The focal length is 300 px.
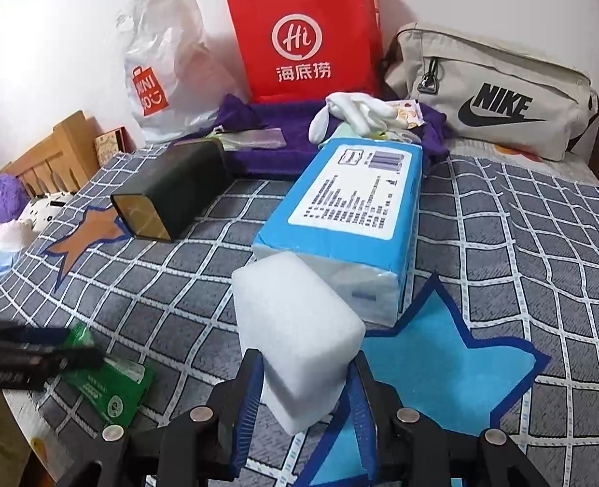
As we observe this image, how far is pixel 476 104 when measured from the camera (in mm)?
344

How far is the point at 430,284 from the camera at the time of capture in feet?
0.649

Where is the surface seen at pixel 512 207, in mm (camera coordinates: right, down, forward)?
(217, -44, 247)

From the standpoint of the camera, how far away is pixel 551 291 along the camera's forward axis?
16.3 centimetres

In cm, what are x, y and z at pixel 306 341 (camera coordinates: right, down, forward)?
(0.2, 3.2, 9.2)

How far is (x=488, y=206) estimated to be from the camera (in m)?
0.241

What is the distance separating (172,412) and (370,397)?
0.140m

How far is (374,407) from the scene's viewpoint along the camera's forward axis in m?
0.076

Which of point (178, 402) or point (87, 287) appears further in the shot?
point (87, 287)

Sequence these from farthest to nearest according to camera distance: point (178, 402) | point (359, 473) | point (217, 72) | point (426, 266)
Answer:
1. point (217, 72)
2. point (426, 266)
3. point (178, 402)
4. point (359, 473)

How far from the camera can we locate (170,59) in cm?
40.5

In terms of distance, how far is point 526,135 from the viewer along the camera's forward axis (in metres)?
0.331

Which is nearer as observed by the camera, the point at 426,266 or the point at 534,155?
the point at 426,266

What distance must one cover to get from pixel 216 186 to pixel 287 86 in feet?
0.859

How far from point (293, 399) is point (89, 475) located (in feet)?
0.267

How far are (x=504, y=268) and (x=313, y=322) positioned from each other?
175mm

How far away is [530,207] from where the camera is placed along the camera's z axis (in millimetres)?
254

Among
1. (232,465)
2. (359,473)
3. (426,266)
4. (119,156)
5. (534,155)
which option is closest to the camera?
(232,465)

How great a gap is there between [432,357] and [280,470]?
108 millimetres

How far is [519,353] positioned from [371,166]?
0.546 feet

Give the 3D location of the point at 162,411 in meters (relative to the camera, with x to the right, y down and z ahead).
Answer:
(-0.090, 0.105, 0.155)

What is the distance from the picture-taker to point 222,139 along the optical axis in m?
0.383

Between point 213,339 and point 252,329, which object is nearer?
point 252,329
